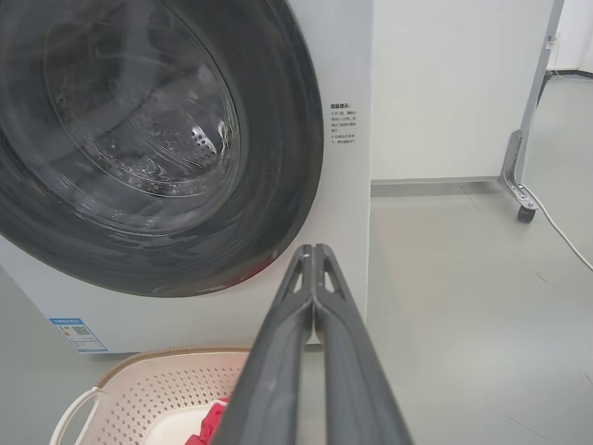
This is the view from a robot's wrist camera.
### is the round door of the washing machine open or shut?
it's shut

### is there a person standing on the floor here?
no, there's nobody in view.

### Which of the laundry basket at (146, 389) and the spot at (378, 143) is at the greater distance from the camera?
The spot at (378, 143), by depth.

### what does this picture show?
a gripper pointing toward a white front-loading washing machine, with a light-coloured basket holding something red on the grey floor below it.

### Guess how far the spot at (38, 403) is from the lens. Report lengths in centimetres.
That's 62.5 cm.

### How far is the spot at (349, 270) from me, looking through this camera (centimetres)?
49.4 cm.

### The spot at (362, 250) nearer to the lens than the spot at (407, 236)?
yes

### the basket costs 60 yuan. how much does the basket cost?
60 yuan

